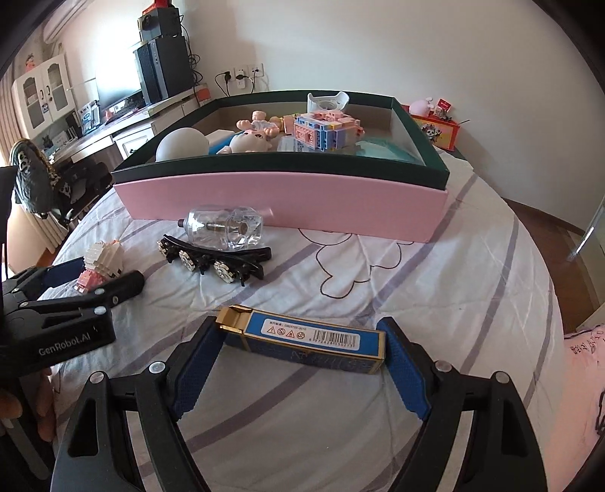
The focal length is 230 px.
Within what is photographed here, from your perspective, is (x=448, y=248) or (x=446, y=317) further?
(x=448, y=248)

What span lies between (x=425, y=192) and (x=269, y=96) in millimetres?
288

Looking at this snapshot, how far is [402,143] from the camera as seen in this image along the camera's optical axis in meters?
0.218

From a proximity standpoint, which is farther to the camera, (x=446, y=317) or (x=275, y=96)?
(x=275, y=96)

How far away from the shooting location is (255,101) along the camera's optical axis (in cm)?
29.4

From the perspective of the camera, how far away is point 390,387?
95 millimetres

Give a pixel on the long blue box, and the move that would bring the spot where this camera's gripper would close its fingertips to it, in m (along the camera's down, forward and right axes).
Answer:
(306,340), offset (-0.001, -0.032, 0.003)

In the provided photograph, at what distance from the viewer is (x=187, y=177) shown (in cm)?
14.8

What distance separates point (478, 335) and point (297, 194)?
143mm

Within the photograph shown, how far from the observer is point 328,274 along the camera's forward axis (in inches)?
5.57

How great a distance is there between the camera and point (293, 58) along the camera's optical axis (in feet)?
2.947

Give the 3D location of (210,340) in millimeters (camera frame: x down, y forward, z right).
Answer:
(37, 95, -39)

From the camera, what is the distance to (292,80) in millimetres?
998

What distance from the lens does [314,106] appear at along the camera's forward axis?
24.6cm

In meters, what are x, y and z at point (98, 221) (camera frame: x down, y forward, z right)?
(-0.045, 0.201, -0.239)

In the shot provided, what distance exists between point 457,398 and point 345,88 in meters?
1.370

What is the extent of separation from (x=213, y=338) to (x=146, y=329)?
61 mm
